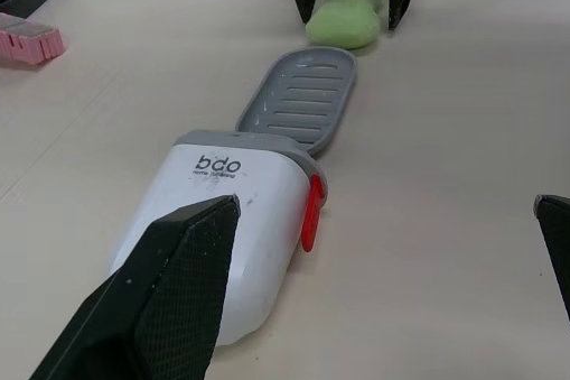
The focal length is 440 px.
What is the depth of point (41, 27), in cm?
33.3
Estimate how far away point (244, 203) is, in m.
0.17
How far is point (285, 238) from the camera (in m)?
0.17
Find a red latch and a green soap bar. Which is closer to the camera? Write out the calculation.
Red latch: at (310, 224), depth ≈ 18.1 cm
Green soap bar: at (347, 24), depth ≈ 28.7 cm
Comparison: 18.1 < 28.7
Closer to the camera: red latch
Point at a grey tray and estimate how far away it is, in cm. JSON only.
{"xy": [298, 102], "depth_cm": 26.1}
